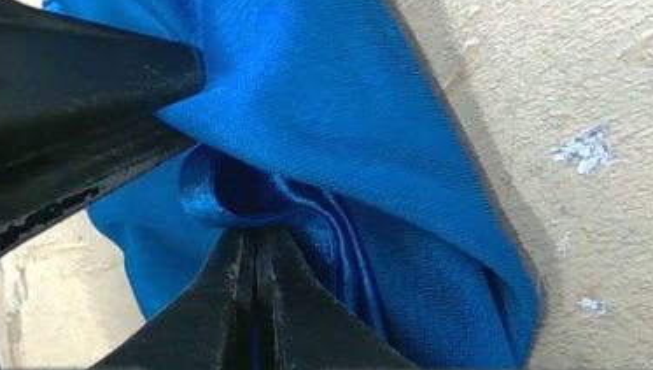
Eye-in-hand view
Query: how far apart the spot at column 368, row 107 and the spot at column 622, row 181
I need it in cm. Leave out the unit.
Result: 4
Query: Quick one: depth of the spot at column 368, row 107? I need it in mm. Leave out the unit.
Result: 117
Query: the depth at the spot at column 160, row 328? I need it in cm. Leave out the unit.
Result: 9
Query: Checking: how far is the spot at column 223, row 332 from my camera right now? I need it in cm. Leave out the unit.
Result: 9
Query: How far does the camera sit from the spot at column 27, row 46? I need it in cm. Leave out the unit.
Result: 11
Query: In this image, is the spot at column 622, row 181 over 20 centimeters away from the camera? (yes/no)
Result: no
